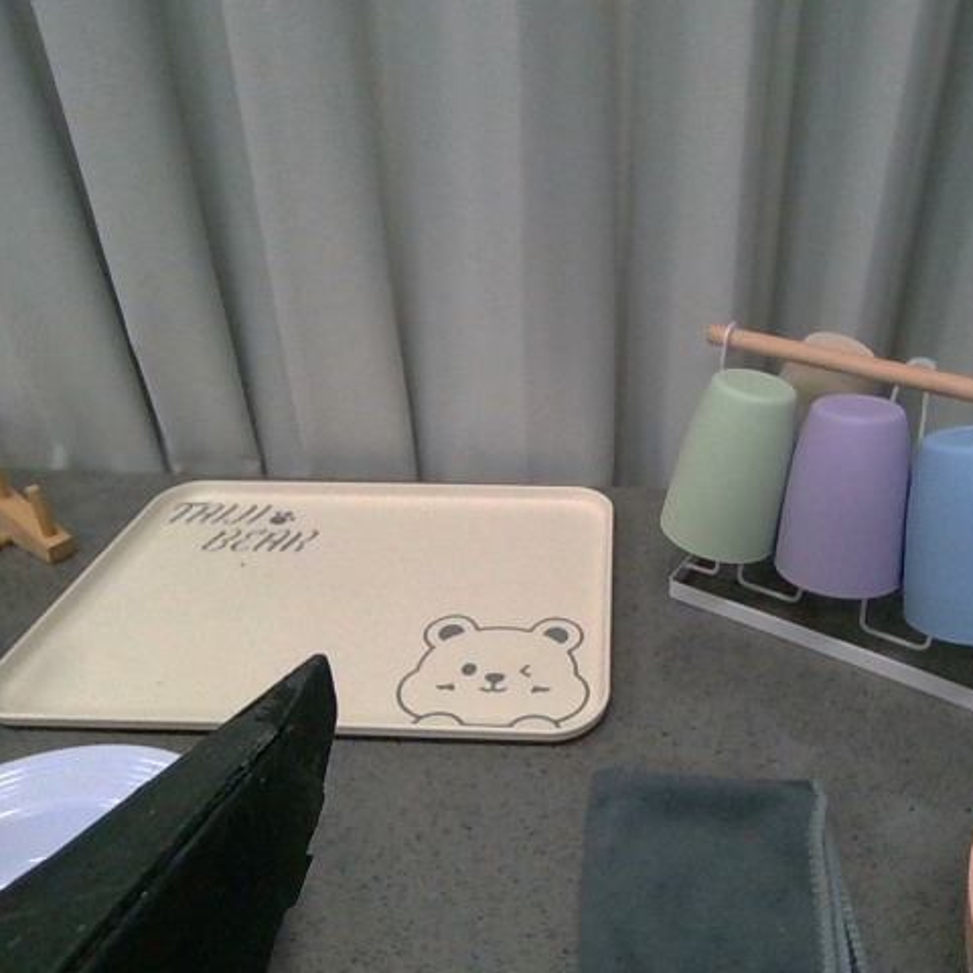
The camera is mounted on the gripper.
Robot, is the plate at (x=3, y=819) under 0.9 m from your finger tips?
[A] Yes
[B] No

[A] Yes

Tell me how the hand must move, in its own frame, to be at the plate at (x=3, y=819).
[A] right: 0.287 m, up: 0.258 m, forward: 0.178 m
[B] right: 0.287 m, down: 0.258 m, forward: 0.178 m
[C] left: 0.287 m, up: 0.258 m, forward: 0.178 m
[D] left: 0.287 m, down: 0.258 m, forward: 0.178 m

[D] left: 0.287 m, down: 0.258 m, forward: 0.178 m

